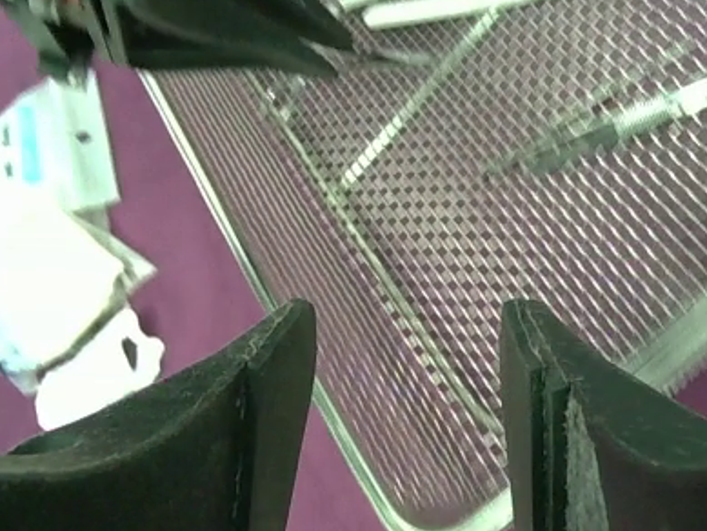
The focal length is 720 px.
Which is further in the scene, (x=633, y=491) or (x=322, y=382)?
(x=322, y=382)

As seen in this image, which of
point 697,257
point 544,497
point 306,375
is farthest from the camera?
point 697,257

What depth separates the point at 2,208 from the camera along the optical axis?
485 millimetres

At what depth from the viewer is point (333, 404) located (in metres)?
0.263

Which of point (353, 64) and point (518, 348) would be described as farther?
point (353, 64)

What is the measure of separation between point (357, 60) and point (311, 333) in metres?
0.237

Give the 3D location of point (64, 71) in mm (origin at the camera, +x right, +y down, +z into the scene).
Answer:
(-97, -66, 251)

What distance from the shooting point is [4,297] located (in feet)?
1.512

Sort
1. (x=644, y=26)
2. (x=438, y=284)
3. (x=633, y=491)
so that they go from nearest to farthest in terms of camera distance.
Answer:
(x=633, y=491)
(x=644, y=26)
(x=438, y=284)

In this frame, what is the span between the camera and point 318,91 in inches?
14.66

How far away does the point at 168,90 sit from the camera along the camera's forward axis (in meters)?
0.352

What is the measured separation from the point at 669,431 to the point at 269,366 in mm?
60

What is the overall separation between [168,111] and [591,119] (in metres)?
0.190

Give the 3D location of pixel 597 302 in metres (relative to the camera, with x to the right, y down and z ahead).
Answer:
(0.093, 0.014, 0.266)

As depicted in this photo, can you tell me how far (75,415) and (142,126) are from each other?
182 millimetres

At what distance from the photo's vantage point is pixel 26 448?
0.076 metres

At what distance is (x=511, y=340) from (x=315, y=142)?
25.5 cm

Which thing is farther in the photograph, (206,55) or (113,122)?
(113,122)

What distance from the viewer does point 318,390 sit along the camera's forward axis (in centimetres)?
26.3

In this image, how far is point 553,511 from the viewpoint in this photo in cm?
9.5

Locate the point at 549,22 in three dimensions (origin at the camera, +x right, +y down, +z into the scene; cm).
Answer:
(8.3, -10.3, 29.2)

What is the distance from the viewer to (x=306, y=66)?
0.880 ft

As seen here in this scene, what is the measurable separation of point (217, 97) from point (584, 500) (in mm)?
341
